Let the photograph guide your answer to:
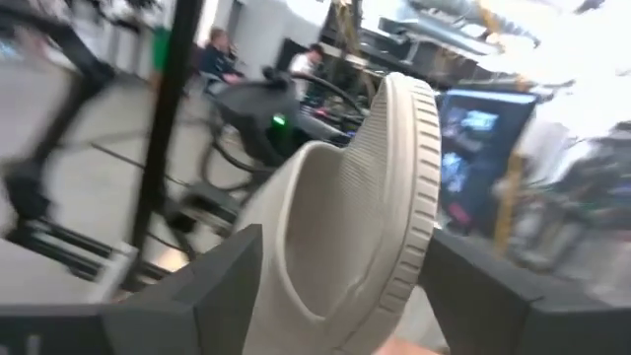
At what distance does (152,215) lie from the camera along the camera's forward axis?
23.22 inches

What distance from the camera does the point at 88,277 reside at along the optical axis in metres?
0.652

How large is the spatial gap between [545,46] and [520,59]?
0.306 m

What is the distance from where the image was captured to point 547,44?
415.4 centimetres

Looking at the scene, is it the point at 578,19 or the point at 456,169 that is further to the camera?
the point at 578,19

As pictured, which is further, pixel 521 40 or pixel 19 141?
pixel 521 40

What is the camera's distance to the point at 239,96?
11.85 inches

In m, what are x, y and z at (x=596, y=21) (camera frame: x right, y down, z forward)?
(3.348, -1.862, 3.727)

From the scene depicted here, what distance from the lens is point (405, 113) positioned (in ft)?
0.352

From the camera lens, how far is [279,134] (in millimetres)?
313

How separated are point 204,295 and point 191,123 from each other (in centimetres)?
494.2

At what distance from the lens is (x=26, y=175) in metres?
0.601

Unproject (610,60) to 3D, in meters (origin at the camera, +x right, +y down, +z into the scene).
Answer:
(3.481, -1.384, 3.693)

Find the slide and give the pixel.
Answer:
(354, 206)

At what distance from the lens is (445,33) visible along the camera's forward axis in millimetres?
4669

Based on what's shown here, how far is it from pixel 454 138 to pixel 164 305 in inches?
43.69

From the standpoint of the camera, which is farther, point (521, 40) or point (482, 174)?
point (521, 40)

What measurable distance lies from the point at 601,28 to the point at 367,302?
5259mm
